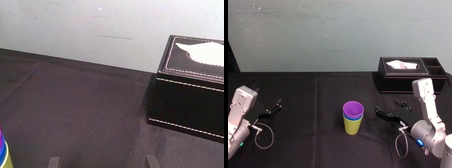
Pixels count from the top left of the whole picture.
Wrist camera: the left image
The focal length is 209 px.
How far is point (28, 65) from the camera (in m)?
0.48
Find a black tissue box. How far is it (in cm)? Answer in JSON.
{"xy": [208, 93], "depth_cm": 25.2}
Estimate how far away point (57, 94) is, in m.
0.39
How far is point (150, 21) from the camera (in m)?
0.63
